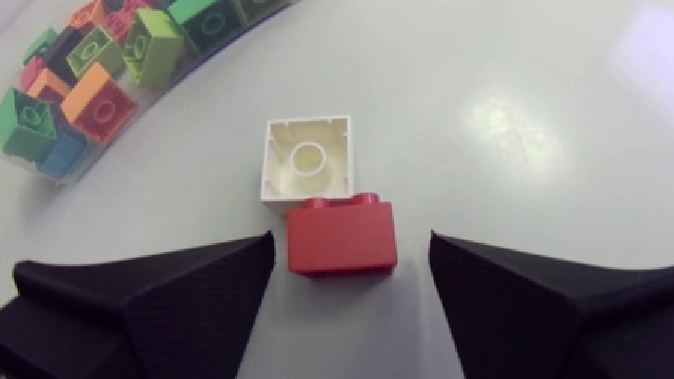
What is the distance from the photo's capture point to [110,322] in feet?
0.14

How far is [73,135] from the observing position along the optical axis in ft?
0.44

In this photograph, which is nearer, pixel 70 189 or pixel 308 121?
pixel 308 121

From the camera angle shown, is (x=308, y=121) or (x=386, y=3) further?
(x=386, y=3)

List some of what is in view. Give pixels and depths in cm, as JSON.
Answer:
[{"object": "white duplo brick", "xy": [308, 159], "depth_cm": 12.0}, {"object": "red duplo brick", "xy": [341, 234], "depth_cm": 10.1}]

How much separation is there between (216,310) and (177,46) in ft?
0.44

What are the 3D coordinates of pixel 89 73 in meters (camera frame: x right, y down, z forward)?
(-0.113, -0.049, 0.119)

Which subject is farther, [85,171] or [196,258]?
[85,171]

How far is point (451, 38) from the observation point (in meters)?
0.16

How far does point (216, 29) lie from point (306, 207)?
0.375 ft

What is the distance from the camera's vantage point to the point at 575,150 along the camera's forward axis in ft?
0.42

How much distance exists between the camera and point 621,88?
0.446 ft

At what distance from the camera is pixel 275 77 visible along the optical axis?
0.16 metres

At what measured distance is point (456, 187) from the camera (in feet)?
0.43

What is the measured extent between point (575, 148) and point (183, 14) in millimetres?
195

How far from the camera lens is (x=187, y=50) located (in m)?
0.15

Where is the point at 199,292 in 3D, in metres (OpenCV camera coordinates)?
(-0.029, 0.022, 0.066)

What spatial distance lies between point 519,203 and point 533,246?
0.02m
